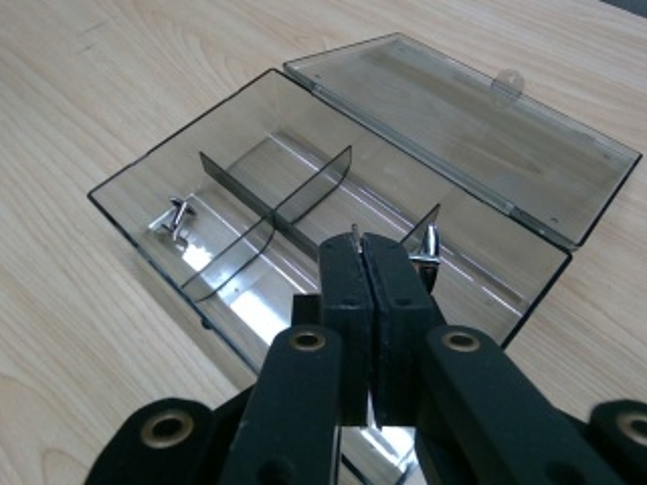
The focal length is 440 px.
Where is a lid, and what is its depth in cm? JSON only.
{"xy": [540, 166], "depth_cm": 26.0}
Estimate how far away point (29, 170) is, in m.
0.276
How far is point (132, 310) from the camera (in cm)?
22.4
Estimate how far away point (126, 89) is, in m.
0.312
